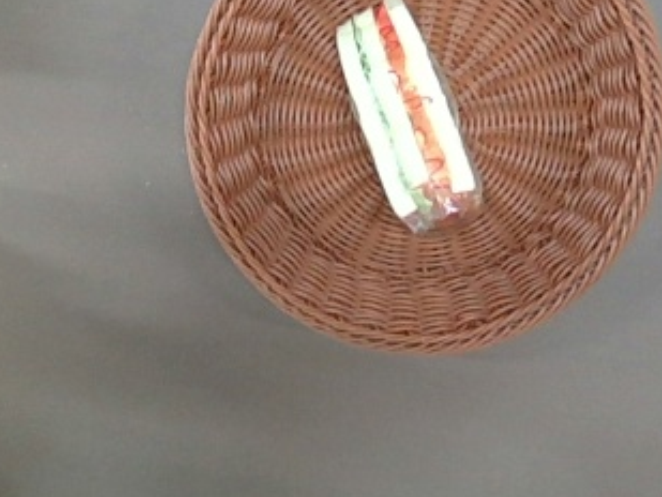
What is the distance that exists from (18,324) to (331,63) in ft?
1.015

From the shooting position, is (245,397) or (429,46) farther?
(245,397)

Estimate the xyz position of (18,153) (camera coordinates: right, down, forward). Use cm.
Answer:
(-22.4, -6.8, 59.8)

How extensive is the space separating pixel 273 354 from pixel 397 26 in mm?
256

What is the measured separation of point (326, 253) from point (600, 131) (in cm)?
19.8

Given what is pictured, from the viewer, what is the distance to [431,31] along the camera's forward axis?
0.537m

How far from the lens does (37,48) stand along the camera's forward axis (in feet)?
1.898

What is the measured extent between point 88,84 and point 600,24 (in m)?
0.341

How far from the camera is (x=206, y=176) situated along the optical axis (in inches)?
21.08

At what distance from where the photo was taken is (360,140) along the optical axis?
1.840 feet

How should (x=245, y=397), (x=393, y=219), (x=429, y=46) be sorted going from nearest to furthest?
(x=429, y=46)
(x=393, y=219)
(x=245, y=397)

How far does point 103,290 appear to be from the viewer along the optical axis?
619 mm

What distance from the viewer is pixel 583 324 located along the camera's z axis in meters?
0.594

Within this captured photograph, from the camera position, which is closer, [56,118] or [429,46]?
[429,46]

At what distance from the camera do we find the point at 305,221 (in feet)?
1.892

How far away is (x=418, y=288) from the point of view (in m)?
0.574

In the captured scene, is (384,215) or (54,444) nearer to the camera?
(384,215)

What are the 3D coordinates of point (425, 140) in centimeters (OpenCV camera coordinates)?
(5.2, -5.9, 46.2)

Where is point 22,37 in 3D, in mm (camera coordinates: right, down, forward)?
(-213, -145, 578)

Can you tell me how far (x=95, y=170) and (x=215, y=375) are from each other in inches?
6.90

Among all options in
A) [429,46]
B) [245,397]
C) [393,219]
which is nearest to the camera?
[429,46]

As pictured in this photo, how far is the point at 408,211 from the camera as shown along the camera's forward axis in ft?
1.506

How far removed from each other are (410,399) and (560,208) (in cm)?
18.0
